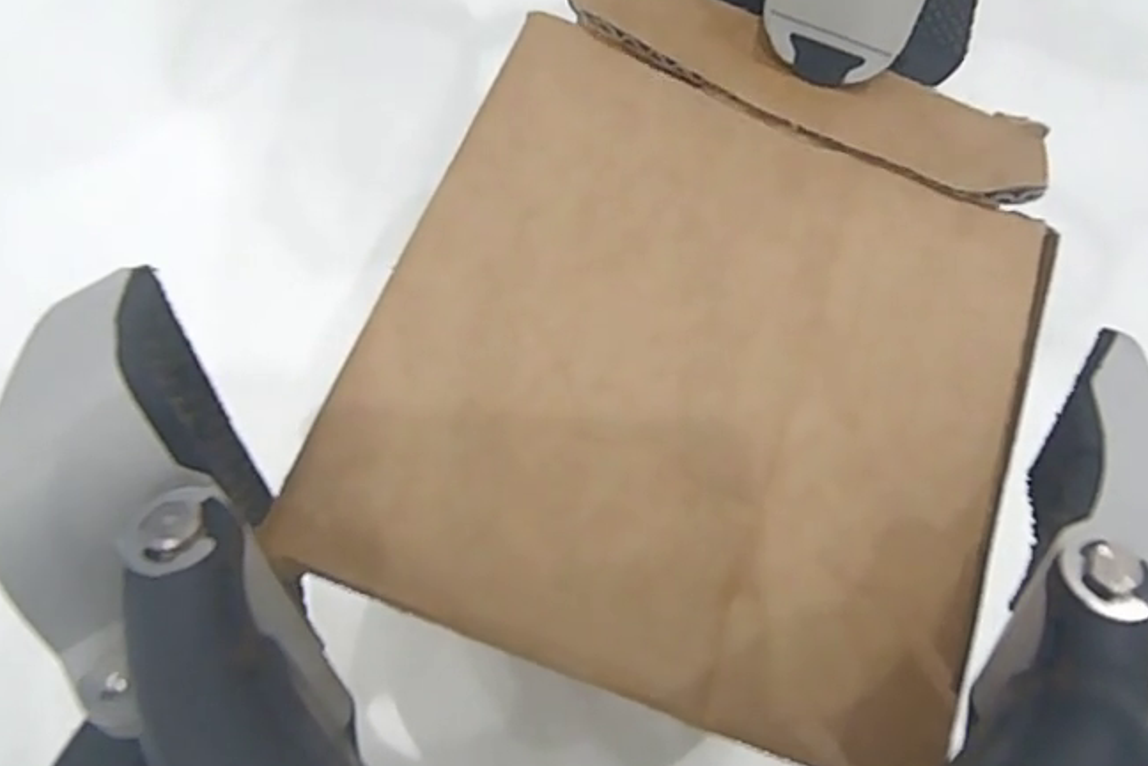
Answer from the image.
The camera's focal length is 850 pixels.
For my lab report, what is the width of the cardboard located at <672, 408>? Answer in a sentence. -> The cardboard located at <672, 408> has a width of 3.2 inches.
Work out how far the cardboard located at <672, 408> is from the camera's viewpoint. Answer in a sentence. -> In this image, the depth of the cardboard located at <672, 408> is roughly 4.2 inches.
